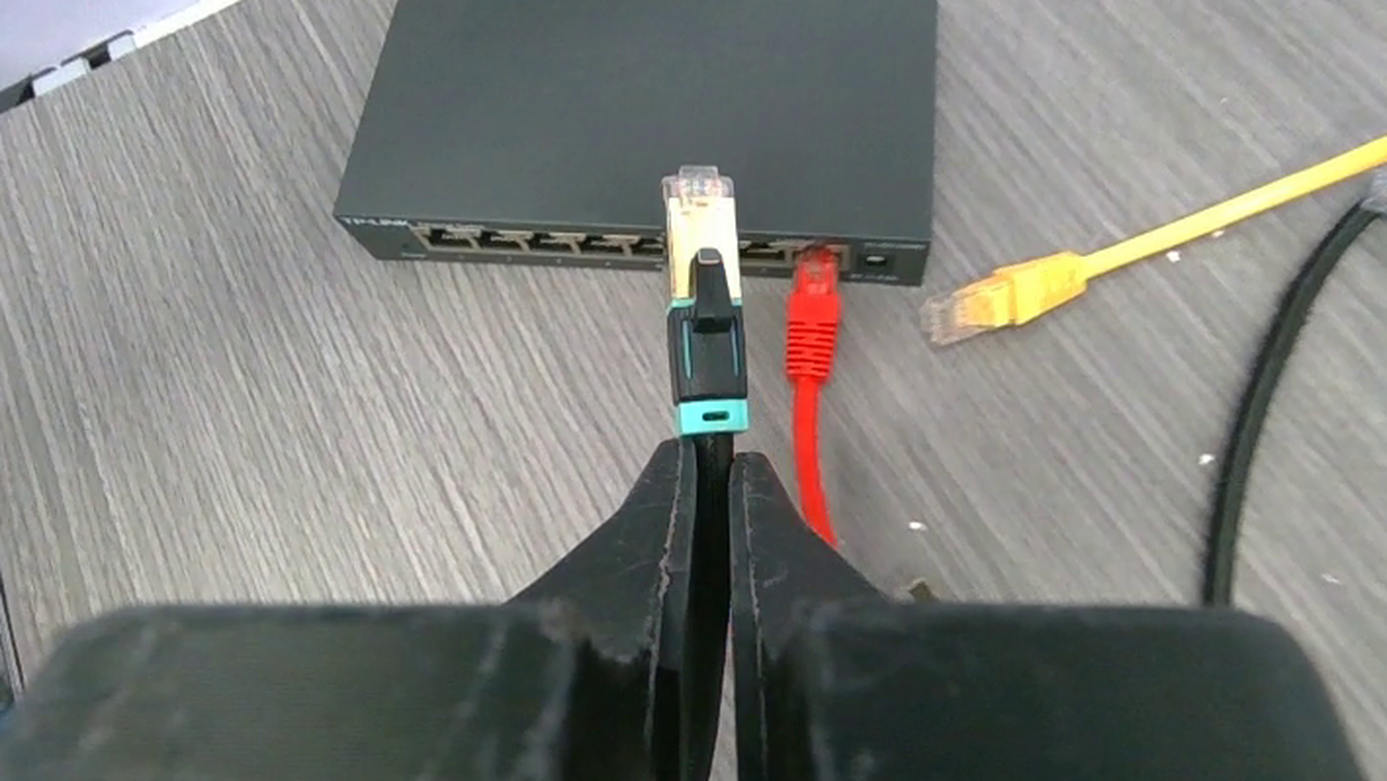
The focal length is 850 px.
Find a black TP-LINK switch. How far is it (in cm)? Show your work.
Position in the image: (597, 61)
Endpoints: (368, 99), (932, 111)
Apparent size = sqrt((932 - 368)**2 + (111 - 99)**2) = 564 px
Physical size ~ 15.6 cm
Depth = focal length * physical size / apparent size = 850 * 15.6 / 564 = 23.5 cm
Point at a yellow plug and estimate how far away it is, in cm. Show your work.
Position in the image: (1029, 286)
Endpoints: (921, 320), (1083, 275)
Apparent size = sqrt((1083 - 921)**2 + (320 - 275)**2) = 168 px
Physical size ~ 4.5 cm
Depth = focal length * physical size / apparent size = 850 * 4.5 / 168 = 22.8 cm
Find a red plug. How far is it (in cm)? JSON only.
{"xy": [816, 302], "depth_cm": 21.3}
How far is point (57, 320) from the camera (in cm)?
25.3
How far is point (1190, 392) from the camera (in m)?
0.213
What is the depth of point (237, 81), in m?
0.278
